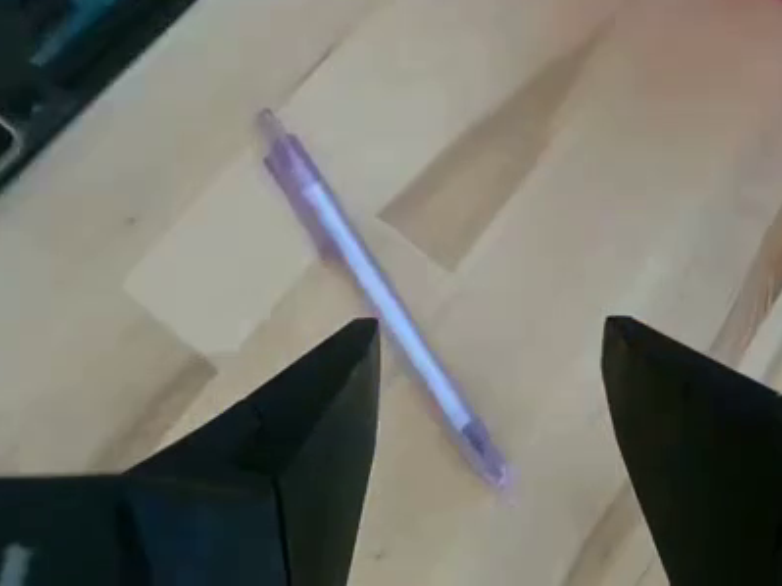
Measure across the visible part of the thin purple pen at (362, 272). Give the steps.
Actual span ≈ 14.5 cm
Opposite edges: (259, 118), (504, 485)
Span in the image = √((504 - 259)² + (485 - 118)²) = 441 px
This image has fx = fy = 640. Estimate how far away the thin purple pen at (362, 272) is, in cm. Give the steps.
Depth = focal length × actual span / span in the image = 640 × 14.5 / 441 = 21.0 cm
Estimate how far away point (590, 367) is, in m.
0.21
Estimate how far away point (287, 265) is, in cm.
20.7
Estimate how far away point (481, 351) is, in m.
0.20
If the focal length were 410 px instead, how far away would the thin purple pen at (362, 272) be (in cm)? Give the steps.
Depth = focal length × actual span / span in the image = 410 × 14.5 / 441 = 13.5 cm
